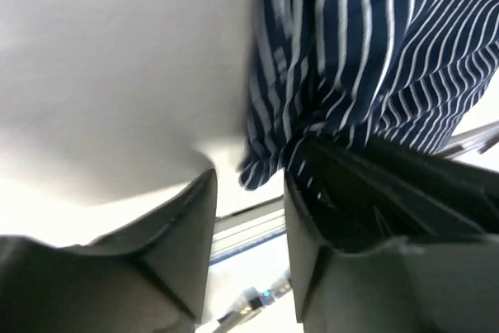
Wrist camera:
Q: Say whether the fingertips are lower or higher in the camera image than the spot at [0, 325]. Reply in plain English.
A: The fingertips are higher in the camera image.
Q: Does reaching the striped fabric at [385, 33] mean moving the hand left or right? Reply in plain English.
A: To line up with the striped fabric at [385, 33], the gripper must shift right.
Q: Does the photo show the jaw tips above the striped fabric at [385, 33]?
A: No.
